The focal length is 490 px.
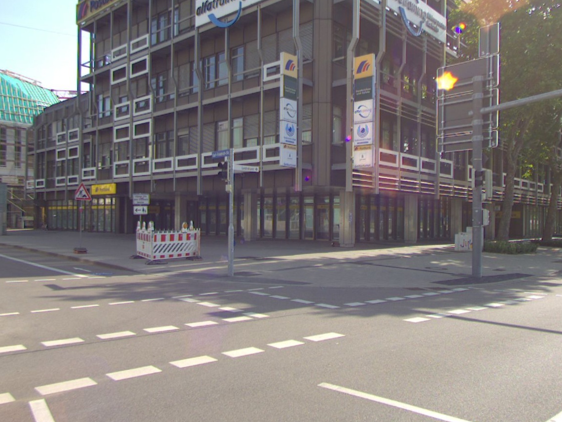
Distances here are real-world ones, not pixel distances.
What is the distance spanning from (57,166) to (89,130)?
1750 centimetres

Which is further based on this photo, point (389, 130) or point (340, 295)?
point (389, 130)

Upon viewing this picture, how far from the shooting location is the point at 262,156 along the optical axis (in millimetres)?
25152

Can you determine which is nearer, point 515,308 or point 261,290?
point 515,308

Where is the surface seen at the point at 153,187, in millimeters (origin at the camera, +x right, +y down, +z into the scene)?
(-8415, -1504, 31830)

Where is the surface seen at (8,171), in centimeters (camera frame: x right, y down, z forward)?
(-3417, -483, 5997)

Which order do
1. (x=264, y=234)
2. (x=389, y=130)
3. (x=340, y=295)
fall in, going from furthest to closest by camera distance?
(x=264, y=234) > (x=389, y=130) > (x=340, y=295)

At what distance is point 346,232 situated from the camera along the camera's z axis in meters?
26.5

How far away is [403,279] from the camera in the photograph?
14.0 metres

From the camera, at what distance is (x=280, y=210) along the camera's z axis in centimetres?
3507

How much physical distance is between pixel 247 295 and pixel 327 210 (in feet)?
85.7

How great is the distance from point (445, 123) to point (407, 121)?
1407cm

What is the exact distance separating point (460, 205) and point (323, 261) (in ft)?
75.4

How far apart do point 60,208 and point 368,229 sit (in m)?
32.5

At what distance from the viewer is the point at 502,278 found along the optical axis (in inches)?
589

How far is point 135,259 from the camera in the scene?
17987mm

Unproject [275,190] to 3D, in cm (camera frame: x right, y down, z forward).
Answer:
(-33, -125, 3167)

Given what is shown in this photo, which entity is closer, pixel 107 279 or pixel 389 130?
pixel 107 279

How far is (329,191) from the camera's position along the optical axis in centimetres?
3214

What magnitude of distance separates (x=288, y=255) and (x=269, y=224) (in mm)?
20829

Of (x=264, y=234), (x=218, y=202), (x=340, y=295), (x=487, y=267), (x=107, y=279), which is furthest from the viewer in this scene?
(x=218, y=202)

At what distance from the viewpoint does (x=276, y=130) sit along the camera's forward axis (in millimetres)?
26034

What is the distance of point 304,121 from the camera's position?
2480cm
